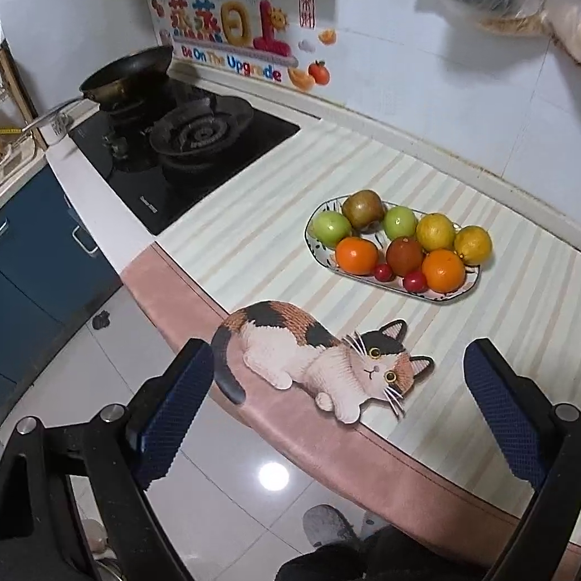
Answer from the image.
What is the distance between the camera and the frying pan at (x=135, y=74)? -> Roughly 71.8 centimetres.
width of the brown fruit at (x=404, y=255)? -> Roughly 5.4 centimetres.
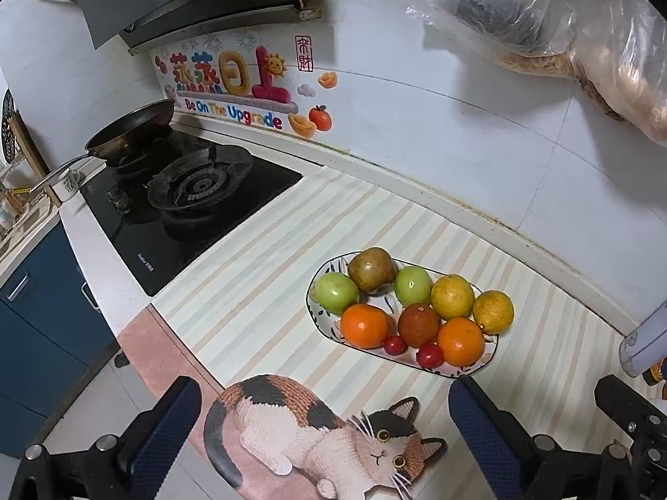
What is the distance between the camera and the gas stove? -> Roughly 61.3 centimetres.
